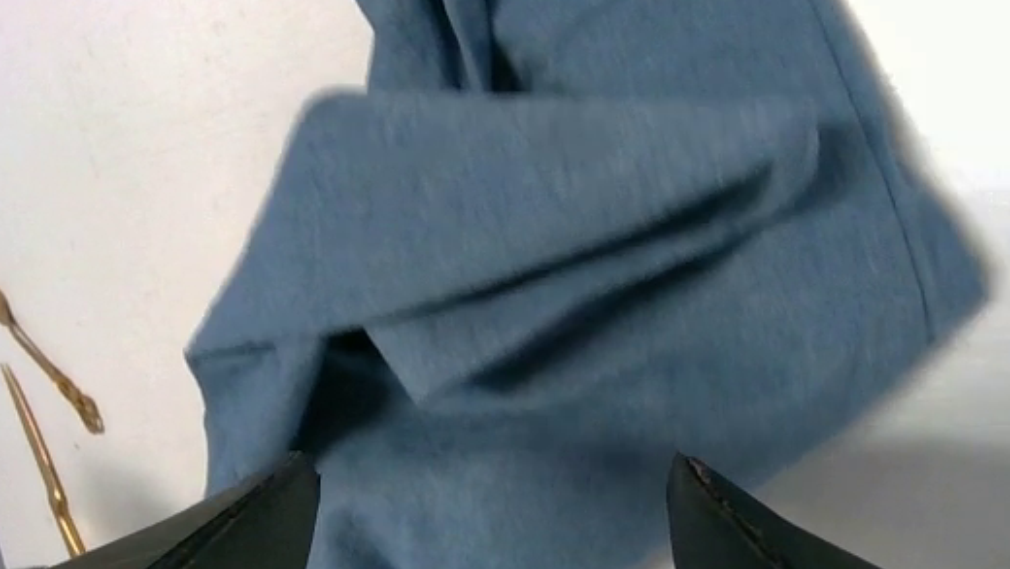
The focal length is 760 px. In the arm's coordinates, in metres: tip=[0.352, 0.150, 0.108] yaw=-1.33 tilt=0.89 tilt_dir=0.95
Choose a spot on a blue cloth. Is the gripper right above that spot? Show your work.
Blue cloth: pixel (610, 228)
Spot straight below the gripper: (688, 391)
Offset right in the image ~ -0.004 m
Offset up in the image ~ 0.046 m
Image right, in the arm's axes = (cos(yaw), sin(yaw)) = (cos(-1.33), sin(-1.33)) = (0.238, -0.971)
Image up, in the arm's axes = (-sin(yaw), cos(yaw)) = (0.971, 0.238)
Move = offset right * image right + offset up * image up = -0.004 * (0.238, -0.971) + 0.046 * (0.971, 0.238) = (0.044, 0.015) m
Target = tip + move = (0.352, 0.150) + (0.044, 0.015) = (0.396, 0.165) m
Distance to move = sqrt(0.044**2 + 0.015**2) = 0.046 m
Lined up (within 0.02 m)? 0.046 >= 0.02, so no
